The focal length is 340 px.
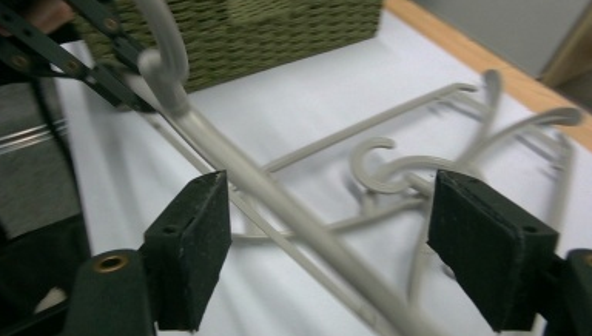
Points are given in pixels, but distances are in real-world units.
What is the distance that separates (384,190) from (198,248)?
0.249 metres

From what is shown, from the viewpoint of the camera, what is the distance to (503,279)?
0.071 m

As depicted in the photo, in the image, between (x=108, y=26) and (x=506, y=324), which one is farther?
(x=108, y=26)

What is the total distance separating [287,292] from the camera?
0.264 m

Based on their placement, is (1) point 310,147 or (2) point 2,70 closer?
(2) point 2,70

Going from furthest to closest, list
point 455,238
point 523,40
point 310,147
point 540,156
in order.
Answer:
point 523,40 > point 540,156 > point 310,147 > point 455,238

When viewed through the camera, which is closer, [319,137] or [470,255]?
[470,255]

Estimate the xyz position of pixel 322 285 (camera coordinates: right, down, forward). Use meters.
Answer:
(0.022, 0.093, 0.264)

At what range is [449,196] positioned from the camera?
91 millimetres

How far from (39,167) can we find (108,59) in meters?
1.031

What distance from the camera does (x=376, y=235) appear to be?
296mm

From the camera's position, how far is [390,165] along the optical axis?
13.17 inches

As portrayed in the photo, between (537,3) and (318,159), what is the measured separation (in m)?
1.379

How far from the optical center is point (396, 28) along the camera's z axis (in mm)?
524

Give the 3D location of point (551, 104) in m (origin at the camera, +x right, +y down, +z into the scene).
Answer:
(0.342, -0.086, 0.441)

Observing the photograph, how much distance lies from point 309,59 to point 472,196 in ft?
1.359

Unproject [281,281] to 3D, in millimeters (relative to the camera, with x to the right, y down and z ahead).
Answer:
(-12, 91, 269)

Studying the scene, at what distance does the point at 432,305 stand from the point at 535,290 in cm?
21.3

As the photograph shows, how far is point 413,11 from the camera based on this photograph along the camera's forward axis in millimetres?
588

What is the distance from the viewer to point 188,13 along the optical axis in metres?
0.352

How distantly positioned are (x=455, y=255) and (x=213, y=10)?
0.358 metres

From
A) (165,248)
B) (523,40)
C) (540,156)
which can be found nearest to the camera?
(165,248)

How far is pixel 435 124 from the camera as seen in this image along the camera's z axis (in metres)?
0.388
